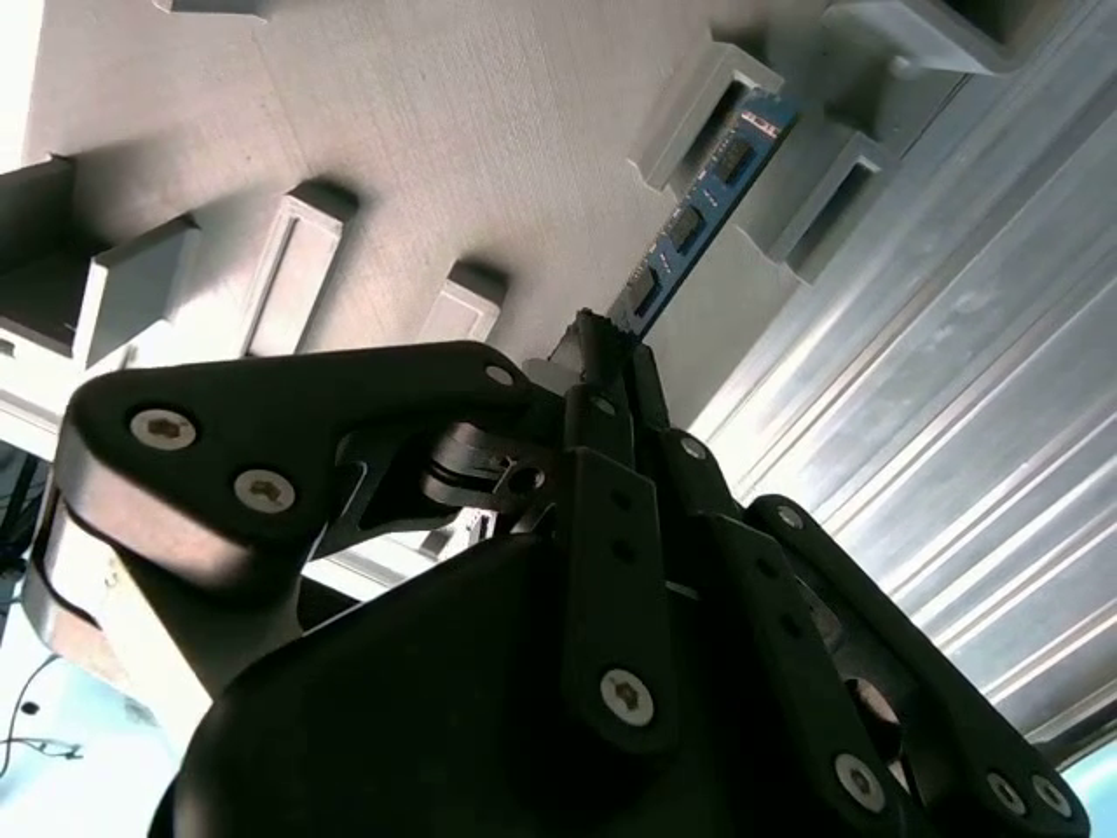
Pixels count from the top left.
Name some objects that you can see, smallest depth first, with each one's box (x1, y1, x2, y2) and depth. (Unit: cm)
gray plastic holder: [630, 42, 895, 283], 16.0 cm
black cable: [0, 737, 84, 761], 152.9 cm

